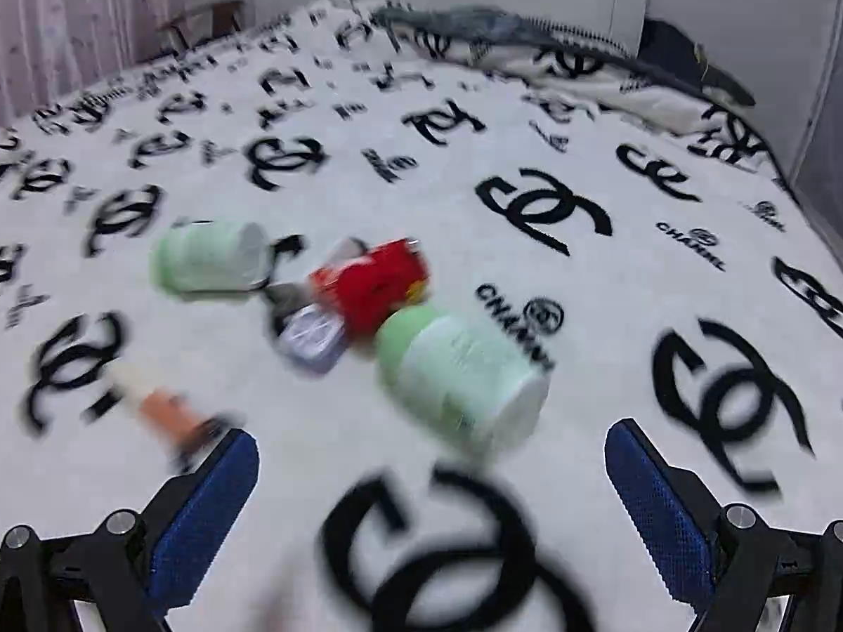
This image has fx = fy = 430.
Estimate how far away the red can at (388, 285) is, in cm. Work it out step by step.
True span ≈ 5.8 cm
Edge pixels: (332, 308), (428, 270)
Span in pixels = √((428 - 332)² + (308 - 270)²) = 103 px
Depth = focal length · true span / span in pixels = 430 · 5.8 / 103 = 24.2 cm
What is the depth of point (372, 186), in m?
0.358
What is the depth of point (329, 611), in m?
0.132
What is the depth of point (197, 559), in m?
0.069
